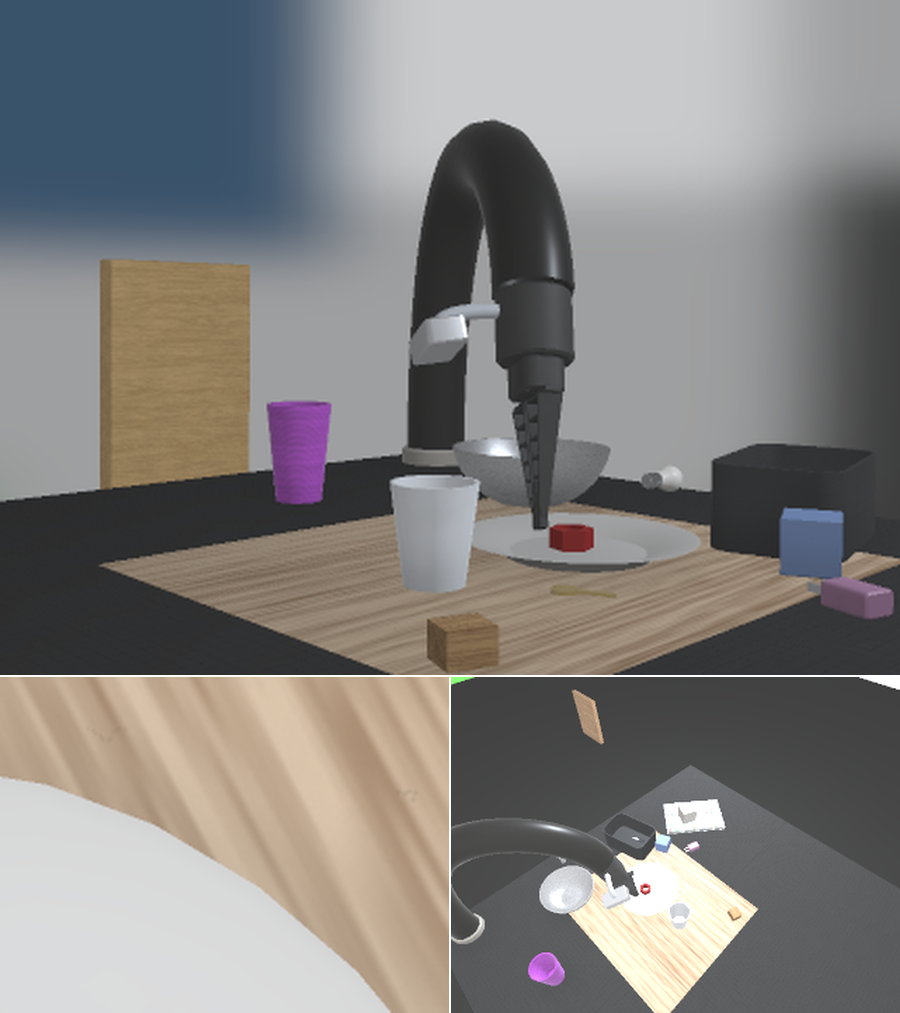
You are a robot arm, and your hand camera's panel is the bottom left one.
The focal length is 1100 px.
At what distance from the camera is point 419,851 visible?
160mm

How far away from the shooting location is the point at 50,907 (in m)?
0.163

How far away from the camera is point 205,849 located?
0.169 m

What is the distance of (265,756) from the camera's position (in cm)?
16.6

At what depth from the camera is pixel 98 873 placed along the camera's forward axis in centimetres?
15.8
